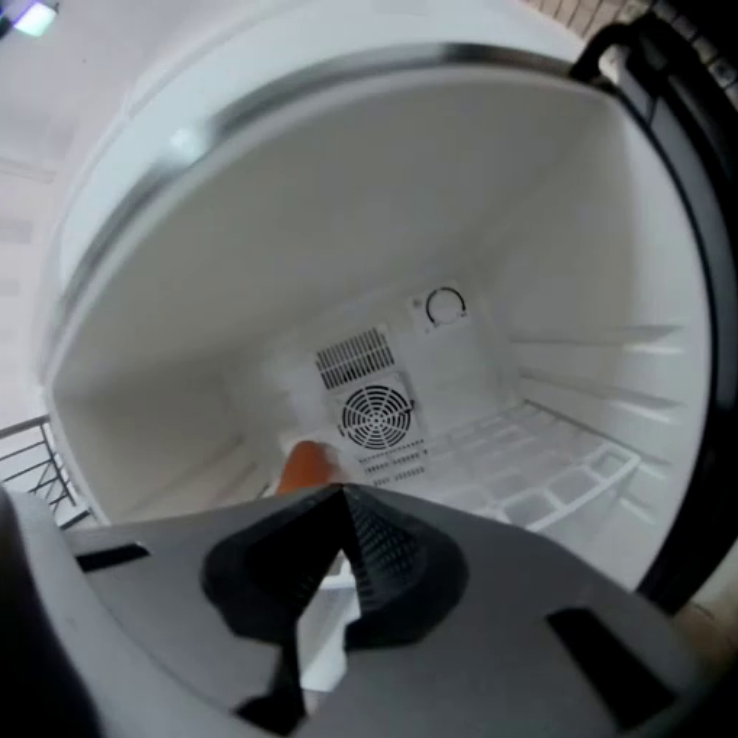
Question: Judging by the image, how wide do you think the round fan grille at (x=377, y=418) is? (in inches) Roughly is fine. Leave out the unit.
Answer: 3

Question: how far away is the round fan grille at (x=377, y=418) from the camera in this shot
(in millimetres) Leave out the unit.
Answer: 242

